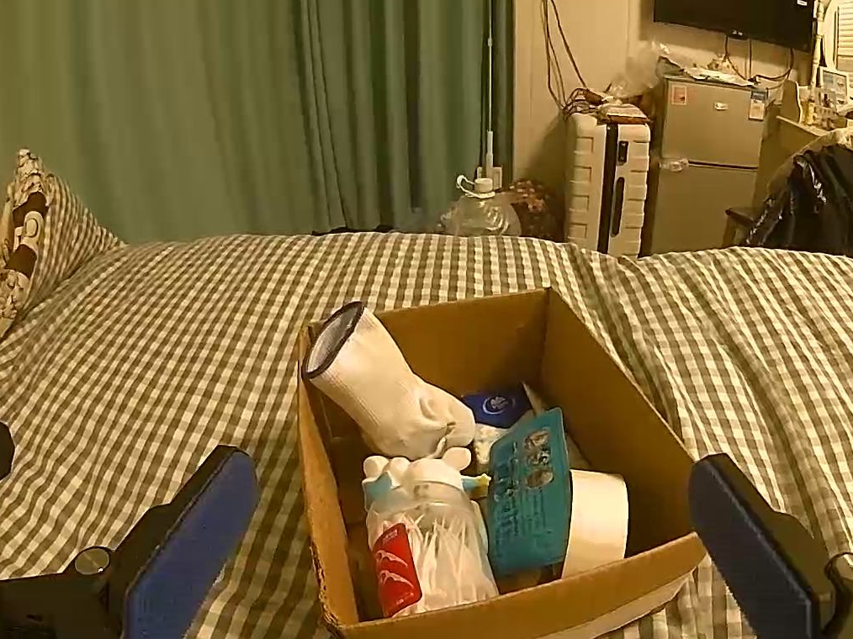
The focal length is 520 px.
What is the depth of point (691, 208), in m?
1.740
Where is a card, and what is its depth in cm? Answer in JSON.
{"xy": [530, 495], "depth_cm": 29.2}
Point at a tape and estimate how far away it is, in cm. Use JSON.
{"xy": [597, 520], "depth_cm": 23.8}
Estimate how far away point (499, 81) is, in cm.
200.5
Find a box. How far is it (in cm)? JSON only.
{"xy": [517, 631], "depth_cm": 19.7}
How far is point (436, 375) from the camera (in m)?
0.382
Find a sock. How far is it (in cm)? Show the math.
Position in the image: (383, 386)
Edges: (357, 426), (413, 371)
Span in the image = √((413 − 357)² + (426 − 371)²) = 78 px
Real span ≈ 4.9 cm
Distance = focal length × real span / span in the image = 520 × 4.9 / 78 = 32.7 cm
